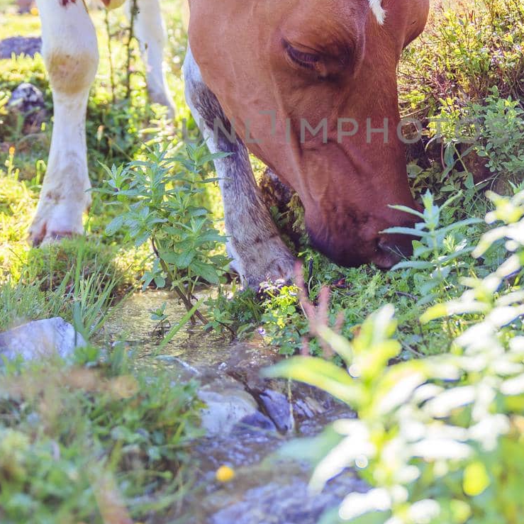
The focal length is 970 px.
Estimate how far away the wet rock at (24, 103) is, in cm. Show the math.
Edges: (26, 82), (26, 125)
True size ~ 21.8 cm
Size in the image = 125 - 82 = 43 px
Depth = focal length * true size / size in the image = 970 * 21.8 / 43 = 491.8 cm
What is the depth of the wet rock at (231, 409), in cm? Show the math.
Edges: (202, 411), (258, 411)
True size ~ 13.4 cm
Size in the image = 258 - 202 = 56 px
Depth = focal length * true size / size in the image = 970 * 13.4 / 56 = 232.1 cm
